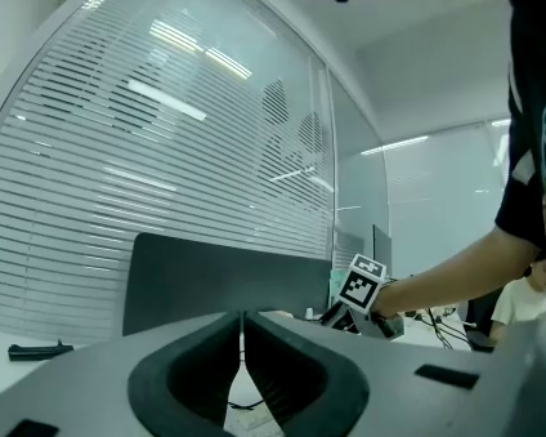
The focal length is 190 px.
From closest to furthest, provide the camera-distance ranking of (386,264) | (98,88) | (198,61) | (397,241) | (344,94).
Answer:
(98,88)
(198,61)
(386,264)
(344,94)
(397,241)

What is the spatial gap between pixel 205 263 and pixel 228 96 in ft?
1.861

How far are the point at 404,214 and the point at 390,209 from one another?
0.515 feet

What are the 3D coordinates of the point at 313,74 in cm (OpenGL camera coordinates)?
(29.7, 94.0, -112.3)

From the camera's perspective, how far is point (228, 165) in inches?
22.98

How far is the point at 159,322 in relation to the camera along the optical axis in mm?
334

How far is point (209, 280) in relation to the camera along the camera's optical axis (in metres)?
0.431

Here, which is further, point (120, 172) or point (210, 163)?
point (210, 163)

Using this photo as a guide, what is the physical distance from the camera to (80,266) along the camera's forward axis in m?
0.268

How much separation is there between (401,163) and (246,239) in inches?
85.66

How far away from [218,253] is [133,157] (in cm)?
31.1

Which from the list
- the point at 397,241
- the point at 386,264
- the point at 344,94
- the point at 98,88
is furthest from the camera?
the point at 397,241

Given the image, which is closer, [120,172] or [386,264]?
[120,172]

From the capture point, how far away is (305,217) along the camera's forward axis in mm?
860

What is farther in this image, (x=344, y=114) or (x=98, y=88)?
(x=344, y=114)

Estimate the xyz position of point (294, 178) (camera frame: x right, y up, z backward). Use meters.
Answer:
(0.092, 0.169, -0.825)

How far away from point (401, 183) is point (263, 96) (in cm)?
189.7

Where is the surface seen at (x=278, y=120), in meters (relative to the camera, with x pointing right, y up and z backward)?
(0.034, 0.419, -0.791)

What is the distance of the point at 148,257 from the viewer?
0.333 m

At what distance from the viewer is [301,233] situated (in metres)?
0.830

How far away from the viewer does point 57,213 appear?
0.241m

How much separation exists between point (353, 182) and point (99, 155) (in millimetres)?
1344

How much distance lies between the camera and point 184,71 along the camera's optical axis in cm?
48.2
